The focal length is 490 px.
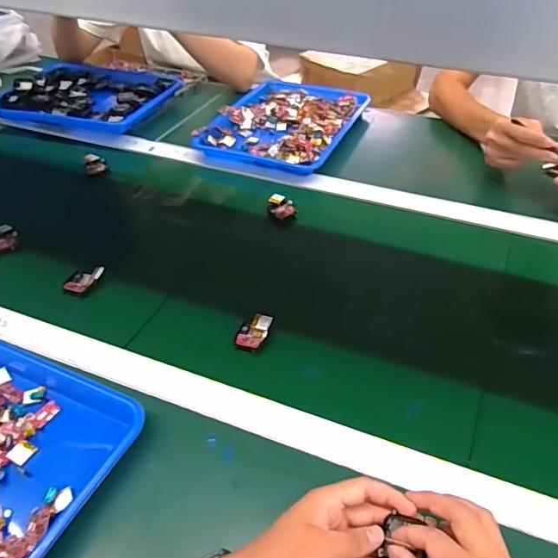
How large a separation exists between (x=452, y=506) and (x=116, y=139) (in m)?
0.851

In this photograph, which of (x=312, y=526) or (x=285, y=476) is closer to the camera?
(x=312, y=526)

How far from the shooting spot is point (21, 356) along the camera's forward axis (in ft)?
1.941

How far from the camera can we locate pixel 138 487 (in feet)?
1.480

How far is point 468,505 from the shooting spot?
14.02 inches

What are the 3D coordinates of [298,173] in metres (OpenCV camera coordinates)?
(0.036, -0.173, 0.820)

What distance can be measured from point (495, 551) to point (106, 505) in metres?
0.328

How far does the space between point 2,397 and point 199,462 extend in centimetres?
23.1

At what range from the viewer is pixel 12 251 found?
0.736 m

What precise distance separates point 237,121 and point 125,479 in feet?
2.221

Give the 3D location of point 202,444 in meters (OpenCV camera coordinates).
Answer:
(-0.073, 0.164, 0.479)

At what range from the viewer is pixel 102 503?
1.440ft

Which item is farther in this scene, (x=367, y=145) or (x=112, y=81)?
(x=112, y=81)

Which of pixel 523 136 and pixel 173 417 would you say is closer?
pixel 173 417

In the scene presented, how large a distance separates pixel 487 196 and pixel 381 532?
0.624 m

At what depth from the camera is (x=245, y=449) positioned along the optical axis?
1.574 feet

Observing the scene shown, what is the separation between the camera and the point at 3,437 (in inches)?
19.58

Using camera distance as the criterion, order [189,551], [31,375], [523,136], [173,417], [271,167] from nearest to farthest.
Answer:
[189,551] < [173,417] < [31,375] < [523,136] < [271,167]

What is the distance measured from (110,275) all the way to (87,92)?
54.8 cm

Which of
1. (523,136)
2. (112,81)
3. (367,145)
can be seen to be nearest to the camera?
(523,136)

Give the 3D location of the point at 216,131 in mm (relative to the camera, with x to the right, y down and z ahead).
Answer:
(-108, -263, 906)

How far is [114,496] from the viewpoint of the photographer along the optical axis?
1.456 ft

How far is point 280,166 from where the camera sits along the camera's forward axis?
0.833 meters
